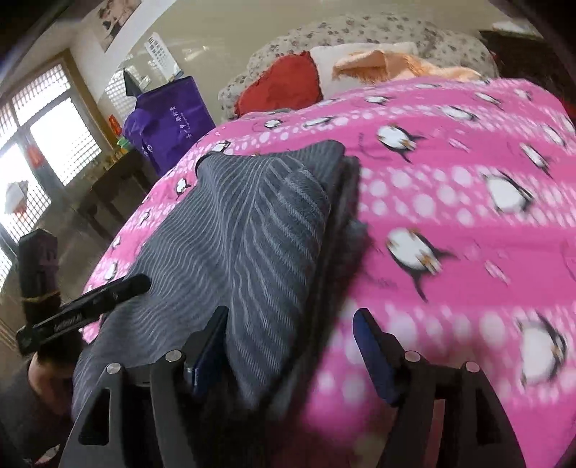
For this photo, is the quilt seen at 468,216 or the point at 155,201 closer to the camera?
quilt seen at 468,216
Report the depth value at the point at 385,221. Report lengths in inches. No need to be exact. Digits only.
6
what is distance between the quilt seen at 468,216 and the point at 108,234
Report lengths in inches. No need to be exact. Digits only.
97
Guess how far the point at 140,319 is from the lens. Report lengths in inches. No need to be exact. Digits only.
6
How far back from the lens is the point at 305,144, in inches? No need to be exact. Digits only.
10
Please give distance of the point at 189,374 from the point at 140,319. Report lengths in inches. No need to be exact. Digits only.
4
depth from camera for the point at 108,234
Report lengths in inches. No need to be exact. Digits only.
65
